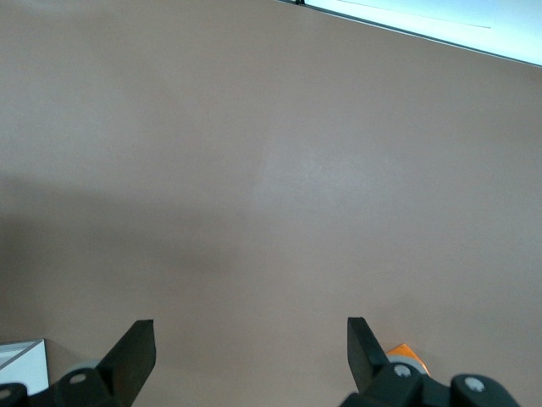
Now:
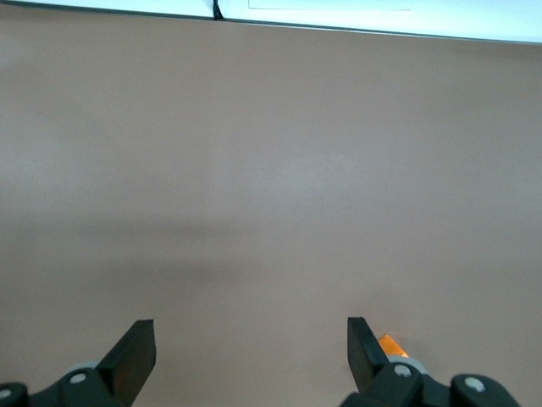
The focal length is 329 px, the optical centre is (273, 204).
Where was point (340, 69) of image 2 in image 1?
[410, 75]
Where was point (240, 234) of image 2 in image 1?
[281, 218]
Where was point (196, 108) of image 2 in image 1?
[261, 87]
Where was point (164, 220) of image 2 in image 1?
[211, 191]
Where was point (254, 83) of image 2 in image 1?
[322, 73]
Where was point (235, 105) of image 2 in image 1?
[299, 92]
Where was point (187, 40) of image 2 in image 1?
[266, 20]
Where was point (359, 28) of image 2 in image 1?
[436, 37]
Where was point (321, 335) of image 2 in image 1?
[340, 331]
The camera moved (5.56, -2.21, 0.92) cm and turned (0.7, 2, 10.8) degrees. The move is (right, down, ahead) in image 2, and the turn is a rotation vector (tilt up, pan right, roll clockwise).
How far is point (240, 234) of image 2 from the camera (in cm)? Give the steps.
Match in image 1: (281, 218)
Lens distortion: small
Without the rotation = (281, 218) rotated by (-0.7, -2, -10.8) degrees = (272, 221)
Disparity in x = 272 - 240 = 32 px
Pixels from centre = 272 - 273 = -1 px
Depth = (focal length * move right - pixels from centre * move ahead) / disparity = (329 * 5.56 - (-1) * 0.92) / 32 = (1829.24 - (-0.92)) / 32 = 1830.16 / 32 = 57.2 cm
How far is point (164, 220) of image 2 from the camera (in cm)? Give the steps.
Match in image 1: (211, 191)
Lens distortion: small
Without the rotation = (211, 191) rotated by (-0.7, -2, -10.8) degrees = (198, 208)
Disparity in x = 198 - 164 = 34 px
Pixels from centre = 198 - 273 = -75 px
Depth = (focal length * move right - pixels from centre * move ahead) / disparity = (329 * 5.56 - (-75) * 0.92) / 34 = (1829.24 - (-69)) / 34 = 1898.24 / 34 = 55.8 cm
